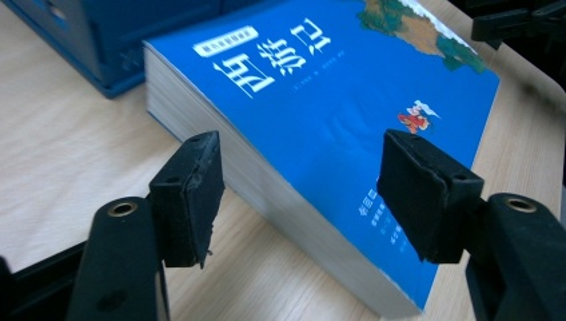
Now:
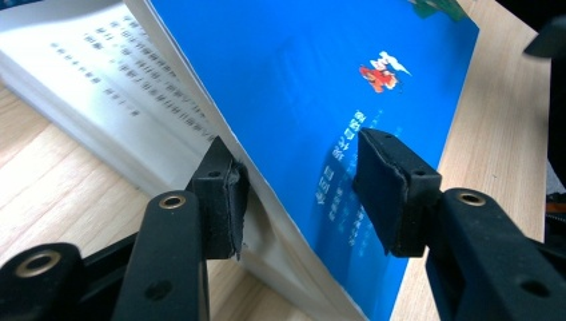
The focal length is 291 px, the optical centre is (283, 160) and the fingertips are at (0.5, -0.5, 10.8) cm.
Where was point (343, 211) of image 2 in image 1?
[385, 219]
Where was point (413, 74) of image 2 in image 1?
[442, 117]
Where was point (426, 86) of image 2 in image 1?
[454, 127]
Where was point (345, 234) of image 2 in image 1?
[386, 236]
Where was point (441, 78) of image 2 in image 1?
[466, 119]
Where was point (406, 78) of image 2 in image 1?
[436, 120]
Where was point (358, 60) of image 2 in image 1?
[396, 109]
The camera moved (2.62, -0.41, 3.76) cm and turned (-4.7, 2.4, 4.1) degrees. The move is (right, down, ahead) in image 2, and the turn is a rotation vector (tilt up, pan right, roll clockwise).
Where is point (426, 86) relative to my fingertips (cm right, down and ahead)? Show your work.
Match in image 1: (454, 127)
Lens distortion: small
With the camera's turn undone = (454, 127) rotated by (4.7, -2.4, -4.1) degrees = (437, 92)
Parallax in x = 437 - 426 = 11 px
Pixels from centre = 437 - 283 = 154 px
Depth = (focal length · move right - pixels from centre · move ahead) / parallax = (291 · 2.62 - 154 · 3.76) / 11 = (762.42 - 579.04) / 11 = 183.38 / 11 = 16.7 cm
Right of the camera = (x - centre x) · depth / focal length = (426 - 283) · 16.7 / 291 = 8.2 cm
Down from the camera = (y - centre y) · depth / focal length = (86 - 160) · 16.7 / 291 = -4.2 cm
From the fingertips = (right, down, depth) - fingertips = (8.2, -4.2, 16.7) - (0.5, -0.5, 10.8) = (7.7, -3.7, 5.9) cm
Between the fingers? no
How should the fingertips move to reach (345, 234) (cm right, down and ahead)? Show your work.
Match in image 1: (386, 236)
Lens distortion: small
With the camera's turn undone = (386, 236) rotated by (4.7, -2.4, -4.1) degrees = (375, 203)
Parallax in y = 203 - 234 = -31 px
Pixels from centre = 203 - 160 = 43 px
Depth = (focal length · move down - pixels from centre · move ahead) / parallax = (291 · (-0.41) - 43 · 3.76) / (-31) = (-119.31 - 161.68) / (-31) = -280.99 / (-31) = 9.1 cm
Right of the camera = (x - centre x) · depth / focal length = (345 - 283) · 9.1 / 291 = 1.9 cm
Down from the camera = (y - centre y) · depth / focal length = (234 - 160) · 9.1 / 291 = 2.3 cm
From the fingertips = (right, down, depth) - fingertips = (1.9, 2.3, 9.1) - (0.5, -0.5, 10.8) = (1.4, 2.8, -1.7) cm
Between the fingers? no
